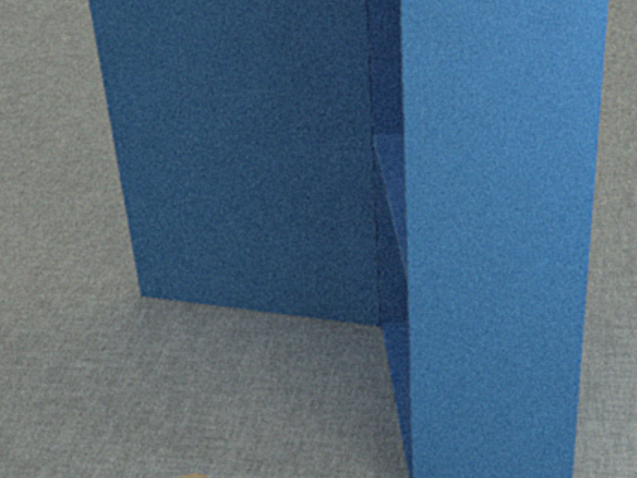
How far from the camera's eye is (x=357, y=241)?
4.242 feet

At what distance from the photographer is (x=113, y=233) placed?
5.348 ft

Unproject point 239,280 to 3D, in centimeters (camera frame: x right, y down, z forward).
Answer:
(-10.2, 5.5, 138.1)

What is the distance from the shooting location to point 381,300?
1.315 meters

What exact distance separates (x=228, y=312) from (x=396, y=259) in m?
0.252

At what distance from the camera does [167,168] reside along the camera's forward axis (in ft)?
4.387

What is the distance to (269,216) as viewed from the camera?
131.9cm

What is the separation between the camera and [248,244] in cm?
135.0

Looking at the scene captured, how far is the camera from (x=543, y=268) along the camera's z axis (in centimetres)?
91.2

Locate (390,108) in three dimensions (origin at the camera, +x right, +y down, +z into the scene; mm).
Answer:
(82, -148, 1199)

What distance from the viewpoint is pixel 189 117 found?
1.292 metres

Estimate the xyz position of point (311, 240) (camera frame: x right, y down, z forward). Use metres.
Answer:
(-0.009, 0.002, 1.315)

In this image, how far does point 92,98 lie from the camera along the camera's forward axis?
7.117 feet

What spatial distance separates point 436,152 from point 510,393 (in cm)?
26.0
